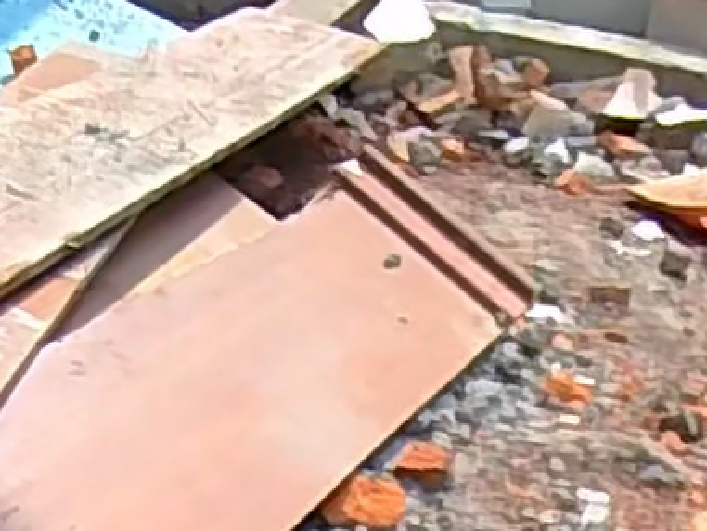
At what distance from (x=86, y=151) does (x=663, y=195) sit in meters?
1.120

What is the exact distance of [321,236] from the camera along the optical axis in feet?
4.647

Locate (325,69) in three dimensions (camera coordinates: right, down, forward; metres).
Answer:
(-0.046, -0.293, 1.872)

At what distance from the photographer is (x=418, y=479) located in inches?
45.96

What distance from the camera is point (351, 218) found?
4.902 ft

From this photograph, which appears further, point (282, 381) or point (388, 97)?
point (388, 97)

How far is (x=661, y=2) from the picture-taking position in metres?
2.683

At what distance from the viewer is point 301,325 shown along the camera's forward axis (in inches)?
49.83

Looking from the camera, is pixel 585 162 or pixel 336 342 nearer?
pixel 336 342

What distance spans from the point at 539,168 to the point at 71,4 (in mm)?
863

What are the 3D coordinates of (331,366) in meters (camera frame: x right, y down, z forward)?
(-0.025, 0.102, 1.245)

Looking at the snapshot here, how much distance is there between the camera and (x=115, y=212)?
3.997ft

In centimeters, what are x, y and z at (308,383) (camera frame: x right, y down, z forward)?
(-4.5, 11.5, 120.5)

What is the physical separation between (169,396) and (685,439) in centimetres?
58.1

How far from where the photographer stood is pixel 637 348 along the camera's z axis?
157.7cm

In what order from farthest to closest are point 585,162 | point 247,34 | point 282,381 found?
1. point 585,162
2. point 247,34
3. point 282,381

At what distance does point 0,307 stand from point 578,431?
605 millimetres

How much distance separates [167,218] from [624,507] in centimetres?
57.1

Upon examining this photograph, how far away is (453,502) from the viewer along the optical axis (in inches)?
45.78

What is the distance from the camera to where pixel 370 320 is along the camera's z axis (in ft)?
4.391

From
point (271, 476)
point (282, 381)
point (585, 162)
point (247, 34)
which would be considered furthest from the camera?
point (585, 162)

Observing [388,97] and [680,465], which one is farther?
[388,97]

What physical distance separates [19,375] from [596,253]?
98.2cm
